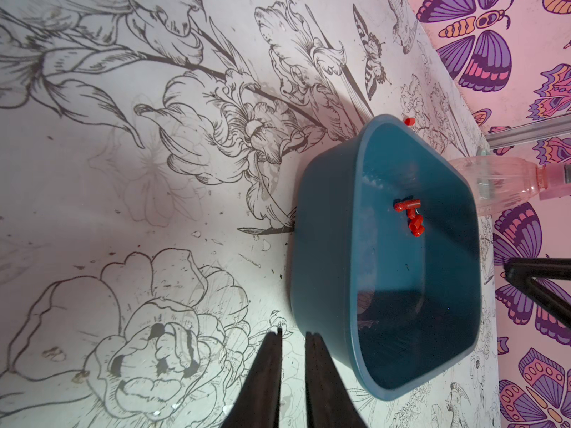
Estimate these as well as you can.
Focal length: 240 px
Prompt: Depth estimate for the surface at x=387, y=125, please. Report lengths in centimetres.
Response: The surface at x=387, y=125 sits about 15.5 centimetres away.

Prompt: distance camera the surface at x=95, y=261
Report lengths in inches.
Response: Close to 4.4 inches.

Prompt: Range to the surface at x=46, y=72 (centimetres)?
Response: 10.7 centimetres.

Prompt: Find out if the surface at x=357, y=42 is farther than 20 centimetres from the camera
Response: yes

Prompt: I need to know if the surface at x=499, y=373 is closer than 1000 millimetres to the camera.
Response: yes

